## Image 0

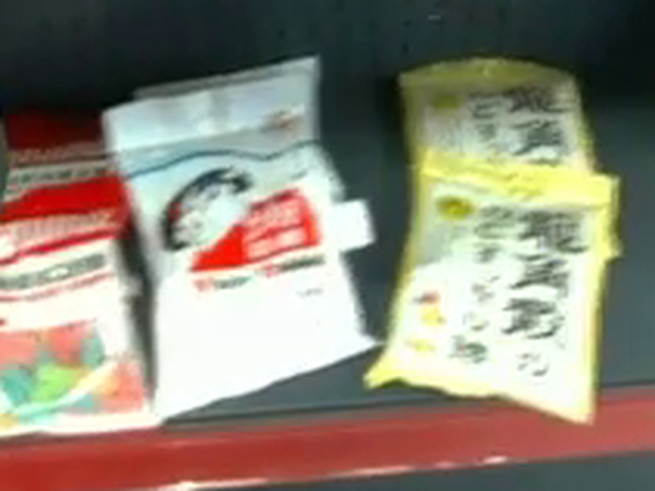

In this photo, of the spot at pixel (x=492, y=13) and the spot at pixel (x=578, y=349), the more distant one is the spot at pixel (x=492, y=13).
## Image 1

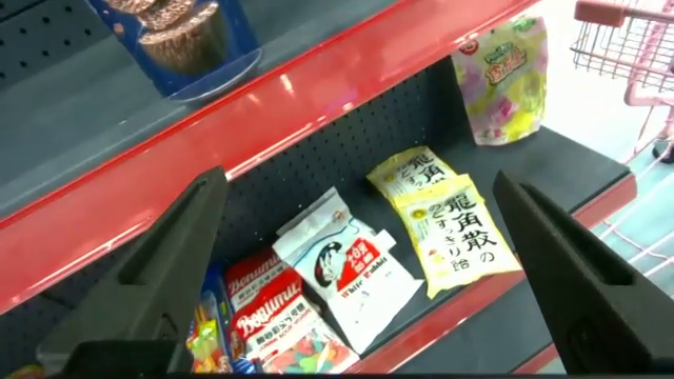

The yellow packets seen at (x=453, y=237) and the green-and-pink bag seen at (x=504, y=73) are 30 cm apart.
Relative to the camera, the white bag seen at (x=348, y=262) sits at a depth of 54 cm.
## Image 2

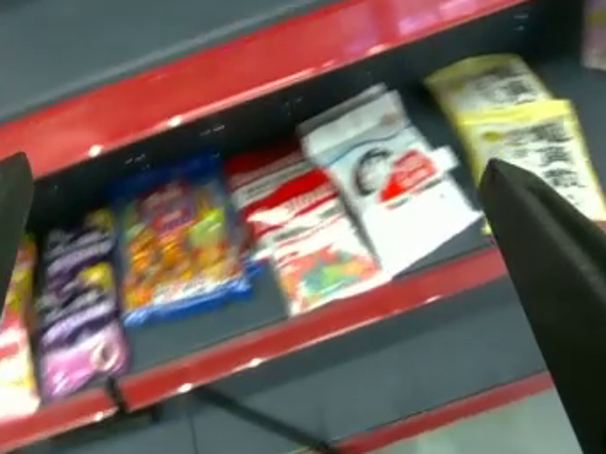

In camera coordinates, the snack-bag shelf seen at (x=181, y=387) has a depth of 72 cm.
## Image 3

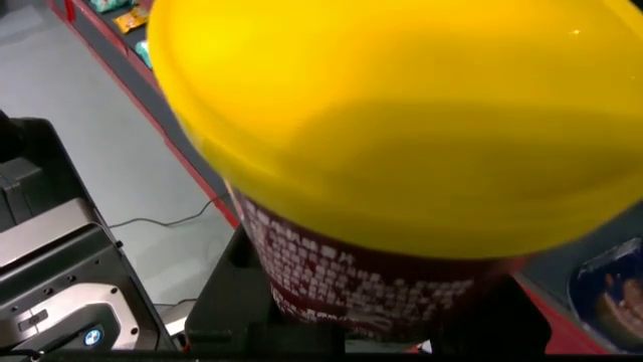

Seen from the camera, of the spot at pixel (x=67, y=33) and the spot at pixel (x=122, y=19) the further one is the spot at pixel (x=67, y=33).
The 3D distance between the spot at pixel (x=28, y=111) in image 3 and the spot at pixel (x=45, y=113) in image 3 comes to 10 cm.
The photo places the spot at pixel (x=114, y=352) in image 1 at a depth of 6 cm.
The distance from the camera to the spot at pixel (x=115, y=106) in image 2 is 37 cm.
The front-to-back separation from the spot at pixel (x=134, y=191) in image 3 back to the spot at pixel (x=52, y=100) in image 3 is 29 cm.
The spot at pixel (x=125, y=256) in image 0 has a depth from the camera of 66 cm.
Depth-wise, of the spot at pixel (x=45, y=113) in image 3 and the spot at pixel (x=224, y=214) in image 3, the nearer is the spot at pixel (x=224, y=214) in image 3.
